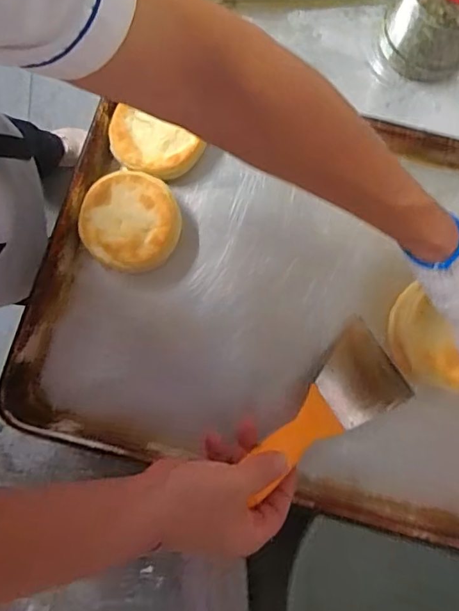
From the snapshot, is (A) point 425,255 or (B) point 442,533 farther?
(B) point 442,533

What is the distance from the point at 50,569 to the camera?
41.2 centimetres

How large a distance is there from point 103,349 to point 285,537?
45.2cm

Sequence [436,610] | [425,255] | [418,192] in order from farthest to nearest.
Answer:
[436,610]
[425,255]
[418,192]

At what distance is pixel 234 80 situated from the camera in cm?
27.6

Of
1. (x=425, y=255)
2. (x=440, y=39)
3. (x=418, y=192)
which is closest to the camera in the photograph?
(x=418, y=192)

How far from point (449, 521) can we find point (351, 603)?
28.1 cm

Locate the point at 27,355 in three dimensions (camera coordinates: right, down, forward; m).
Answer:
(-0.211, 0.045, 0.562)

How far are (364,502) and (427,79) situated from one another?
1.663ft

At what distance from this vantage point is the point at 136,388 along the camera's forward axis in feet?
1.85

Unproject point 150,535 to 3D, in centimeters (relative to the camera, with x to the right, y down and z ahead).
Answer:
(-5.6, 16.1, 41.5)

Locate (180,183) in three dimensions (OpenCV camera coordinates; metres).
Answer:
(-0.056, -0.144, 0.564)

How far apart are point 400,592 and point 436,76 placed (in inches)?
27.04

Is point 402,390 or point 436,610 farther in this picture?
point 436,610

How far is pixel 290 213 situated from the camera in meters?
0.57

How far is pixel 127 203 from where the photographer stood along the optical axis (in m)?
0.55

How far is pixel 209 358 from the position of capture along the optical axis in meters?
0.57

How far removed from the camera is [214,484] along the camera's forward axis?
430 millimetres

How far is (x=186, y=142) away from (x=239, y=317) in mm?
208

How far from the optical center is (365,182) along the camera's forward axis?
0.35m

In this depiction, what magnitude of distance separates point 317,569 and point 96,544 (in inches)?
17.58

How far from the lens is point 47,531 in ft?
1.38

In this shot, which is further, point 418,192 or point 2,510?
point 2,510
